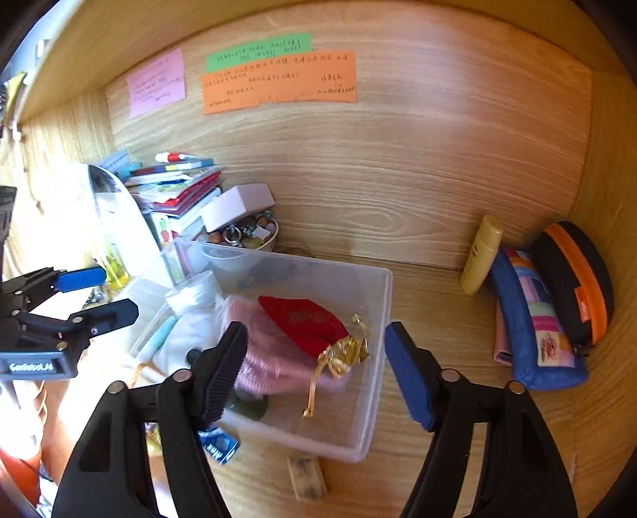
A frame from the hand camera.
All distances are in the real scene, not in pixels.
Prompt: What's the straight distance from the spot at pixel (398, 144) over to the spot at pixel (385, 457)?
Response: 0.311m

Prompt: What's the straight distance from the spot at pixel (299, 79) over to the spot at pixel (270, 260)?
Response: 0.212m

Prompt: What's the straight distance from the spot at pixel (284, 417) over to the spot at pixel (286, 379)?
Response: 0.060m

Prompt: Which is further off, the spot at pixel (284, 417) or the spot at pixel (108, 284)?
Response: the spot at pixel (108, 284)

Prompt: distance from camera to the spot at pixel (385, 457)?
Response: 0.150m

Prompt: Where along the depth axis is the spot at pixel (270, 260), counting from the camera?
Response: 0.249m

